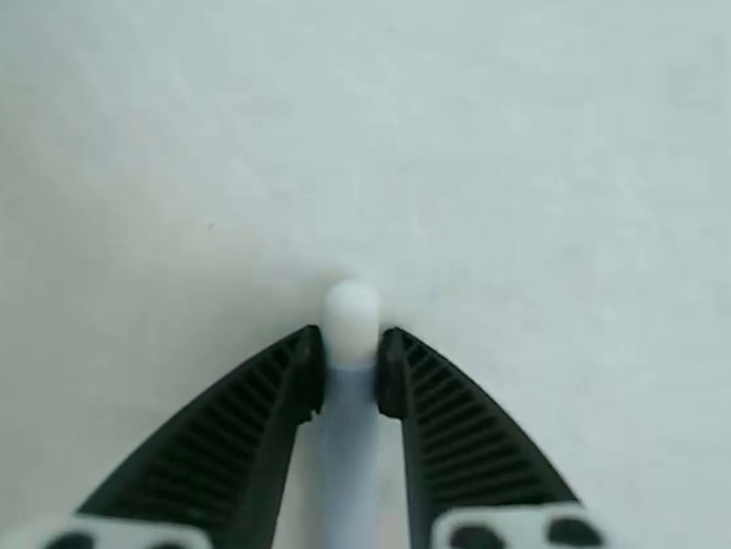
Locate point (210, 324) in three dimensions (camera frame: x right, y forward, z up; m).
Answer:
(-0.040, 0.151, -0.013)

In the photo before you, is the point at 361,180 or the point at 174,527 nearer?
the point at 174,527

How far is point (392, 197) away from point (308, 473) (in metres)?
0.08

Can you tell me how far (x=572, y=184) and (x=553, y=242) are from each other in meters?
0.01

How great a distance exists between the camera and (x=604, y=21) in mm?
121

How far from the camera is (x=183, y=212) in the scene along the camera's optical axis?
0.14m

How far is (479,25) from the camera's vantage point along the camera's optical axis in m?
0.12

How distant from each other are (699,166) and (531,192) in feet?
0.12

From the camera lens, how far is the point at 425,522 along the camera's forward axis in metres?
0.09

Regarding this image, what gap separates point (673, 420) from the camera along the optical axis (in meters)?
0.15

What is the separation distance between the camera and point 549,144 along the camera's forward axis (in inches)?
5.09

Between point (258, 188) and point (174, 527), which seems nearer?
point (174, 527)

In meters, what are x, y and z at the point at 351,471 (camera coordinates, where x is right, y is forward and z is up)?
(-0.004, 0.149, -0.050)

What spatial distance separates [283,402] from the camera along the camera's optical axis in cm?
11.0

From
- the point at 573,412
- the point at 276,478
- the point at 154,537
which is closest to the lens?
the point at 154,537

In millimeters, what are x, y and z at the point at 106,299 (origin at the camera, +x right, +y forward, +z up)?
(-67, 150, -6)

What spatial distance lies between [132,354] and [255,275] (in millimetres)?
42

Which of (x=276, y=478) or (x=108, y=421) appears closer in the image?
(x=276, y=478)

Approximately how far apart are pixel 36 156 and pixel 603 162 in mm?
130

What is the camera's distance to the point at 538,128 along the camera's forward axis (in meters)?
0.13

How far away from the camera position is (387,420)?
0.485ft

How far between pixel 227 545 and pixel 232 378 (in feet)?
0.13

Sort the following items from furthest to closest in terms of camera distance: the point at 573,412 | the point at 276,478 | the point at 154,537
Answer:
the point at 573,412, the point at 276,478, the point at 154,537
